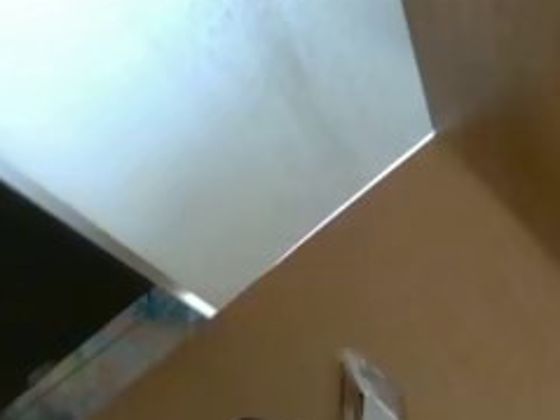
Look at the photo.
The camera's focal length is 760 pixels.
Give me the range from the camera to pixel column 174, row 322. -> 100.0 cm
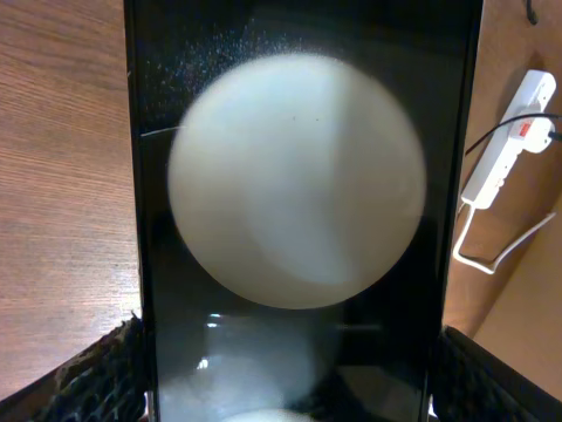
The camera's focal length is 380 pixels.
Give me the range from the camera to pixel column 350, row 101. -> 8.0 cm
